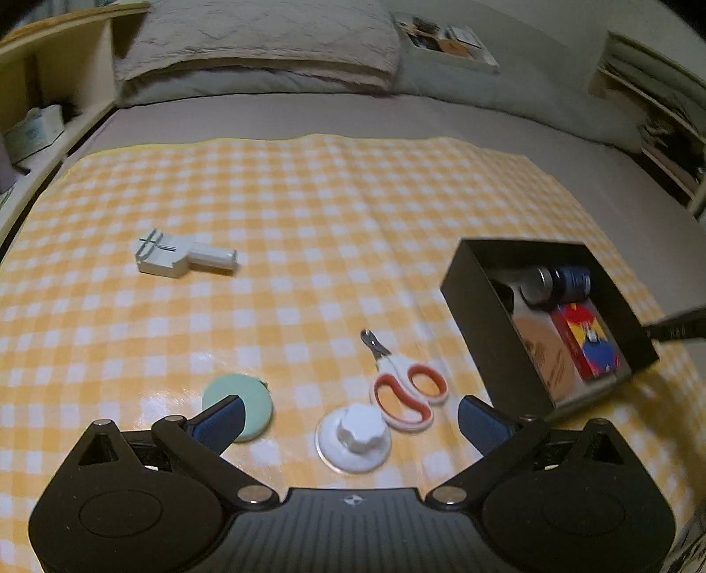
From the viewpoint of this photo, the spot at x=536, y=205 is 18.5 inches away.
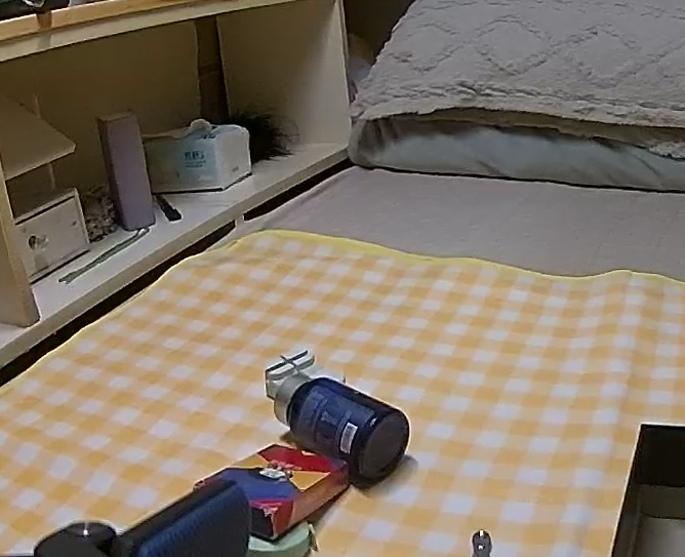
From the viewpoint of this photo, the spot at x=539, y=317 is 27.0 inches away.
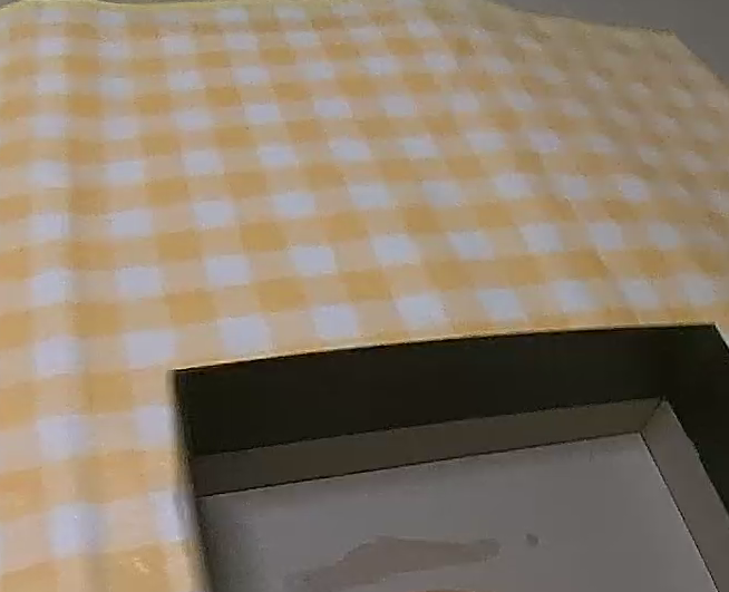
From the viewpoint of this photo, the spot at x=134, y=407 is 11.7 inches away.
